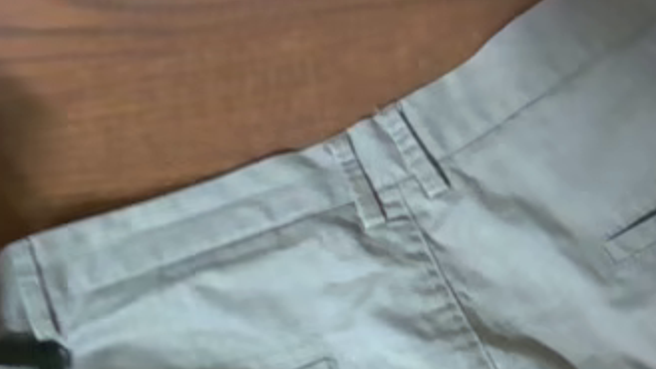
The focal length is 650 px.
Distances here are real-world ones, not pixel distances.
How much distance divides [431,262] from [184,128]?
14.7 centimetres

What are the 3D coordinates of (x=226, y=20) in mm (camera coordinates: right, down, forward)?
(-54, -86, 348)

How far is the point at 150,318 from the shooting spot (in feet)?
1.08

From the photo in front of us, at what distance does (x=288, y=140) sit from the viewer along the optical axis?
1.088ft

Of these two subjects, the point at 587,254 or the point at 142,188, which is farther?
the point at 142,188

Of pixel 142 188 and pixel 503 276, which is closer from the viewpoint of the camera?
pixel 503 276

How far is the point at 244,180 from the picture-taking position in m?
0.33

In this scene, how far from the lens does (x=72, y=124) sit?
362 mm

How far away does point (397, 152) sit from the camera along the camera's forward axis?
0.32 m

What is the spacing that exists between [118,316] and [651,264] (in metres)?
0.26

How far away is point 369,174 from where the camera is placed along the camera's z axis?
0.32 m

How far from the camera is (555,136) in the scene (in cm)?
30.2

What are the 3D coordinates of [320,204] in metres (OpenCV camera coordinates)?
(-0.004, 0.010, 0.323)

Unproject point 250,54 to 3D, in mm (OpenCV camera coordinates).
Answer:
(-41, -67, 342)

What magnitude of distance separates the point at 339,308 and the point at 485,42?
0.476 feet

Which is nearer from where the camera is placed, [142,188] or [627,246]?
[627,246]

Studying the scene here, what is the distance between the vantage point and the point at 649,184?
290 mm

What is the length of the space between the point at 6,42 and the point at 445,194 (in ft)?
0.88

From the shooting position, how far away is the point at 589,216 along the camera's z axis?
0.29 metres

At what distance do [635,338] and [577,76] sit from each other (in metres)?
0.12

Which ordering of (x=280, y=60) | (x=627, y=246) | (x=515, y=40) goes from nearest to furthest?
(x=627, y=246) → (x=515, y=40) → (x=280, y=60)

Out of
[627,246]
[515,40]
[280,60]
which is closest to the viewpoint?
[627,246]

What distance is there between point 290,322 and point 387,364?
52 millimetres
